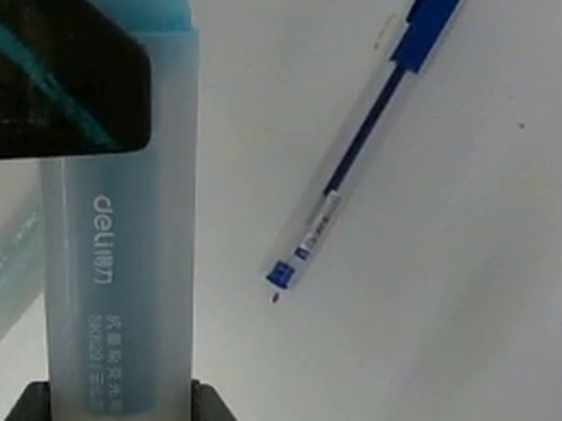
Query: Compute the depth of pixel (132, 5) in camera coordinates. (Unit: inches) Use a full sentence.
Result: The distance between the lens and pixel (132, 5) is 4.6 inches.
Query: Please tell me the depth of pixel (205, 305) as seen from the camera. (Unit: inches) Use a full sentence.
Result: Pixel (205, 305) sits 11.8 inches from the camera.
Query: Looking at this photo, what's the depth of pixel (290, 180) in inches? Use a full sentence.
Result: Looking through the camera, pixel (290, 180) is about 11.9 inches away.
